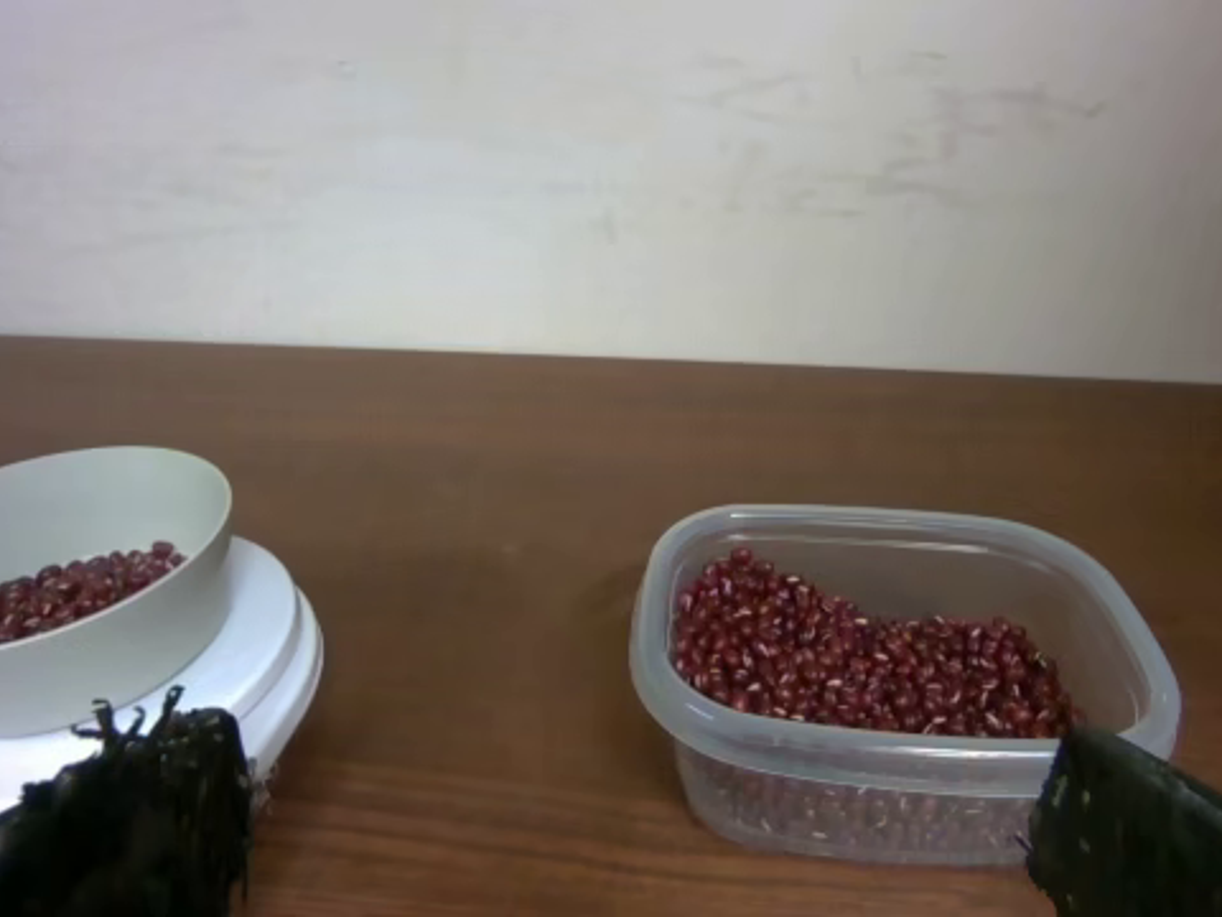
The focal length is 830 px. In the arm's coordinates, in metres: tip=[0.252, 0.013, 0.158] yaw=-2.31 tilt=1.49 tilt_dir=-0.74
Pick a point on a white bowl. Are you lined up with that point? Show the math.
White bowl: pixel (77, 505)
Going straight down, the gripper lands: below the image
Gap right in the image ≈ -0.231 m
Gap up in the image ≈ 0.207 m
Image right, in the arm's axes = (cos(yaw), sin(yaw)) = (cos(-2.31), sin(-2.31)) = (-0.674, -0.739)
Image up, in the arm's axes = (-sin(yaw), cos(yaw)) = (0.739, -0.674)
Move = gap right · image right + gap up · image up = -0.231 · (-0.674, -0.739) + 0.207 · (0.739, -0.674) = (0.309, 0.031) m
Goal = tip + move = (0.252, 0.013) + (0.309, 0.031) = (0.561, 0.044) m
Distance to move = √(0.309² + 0.031²) = 0.311 m
Lined up (within 0.02 m)? 0.311 ≥ 0.02, so no
